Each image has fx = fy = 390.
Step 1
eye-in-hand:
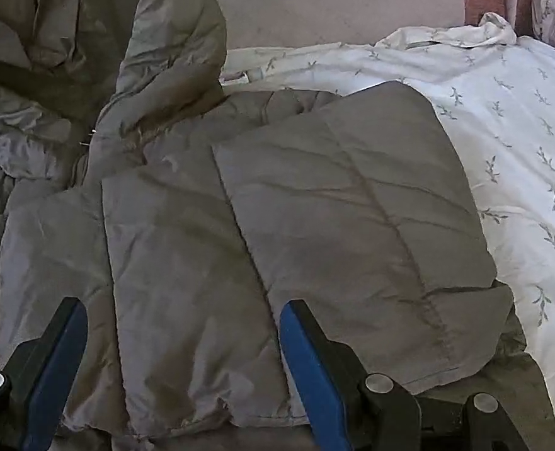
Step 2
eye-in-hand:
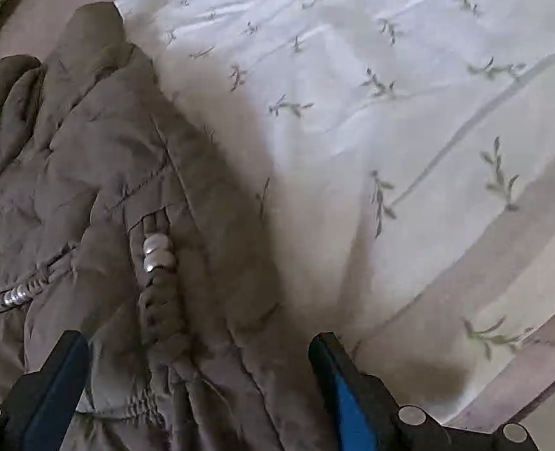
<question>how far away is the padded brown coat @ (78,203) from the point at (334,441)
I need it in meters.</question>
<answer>0.179 m</answer>
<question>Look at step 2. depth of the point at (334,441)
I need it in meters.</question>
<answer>0.087 m</answer>
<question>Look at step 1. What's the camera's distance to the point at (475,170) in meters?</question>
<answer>0.268 m</answer>
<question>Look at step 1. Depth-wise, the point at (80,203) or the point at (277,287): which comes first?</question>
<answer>the point at (277,287)</answer>
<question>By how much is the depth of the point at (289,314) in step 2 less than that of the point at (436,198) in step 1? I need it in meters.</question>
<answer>0.060 m</answer>
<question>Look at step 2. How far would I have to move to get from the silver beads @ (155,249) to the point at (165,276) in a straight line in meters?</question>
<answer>0.012 m</answer>
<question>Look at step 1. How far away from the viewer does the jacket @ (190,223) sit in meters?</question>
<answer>0.198 m</answer>
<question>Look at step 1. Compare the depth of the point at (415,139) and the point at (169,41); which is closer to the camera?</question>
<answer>the point at (415,139)</answer>
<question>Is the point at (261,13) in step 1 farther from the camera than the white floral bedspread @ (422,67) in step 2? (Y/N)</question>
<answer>Y</answer>
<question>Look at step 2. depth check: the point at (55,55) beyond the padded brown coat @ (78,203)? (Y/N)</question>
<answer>Y</answer>
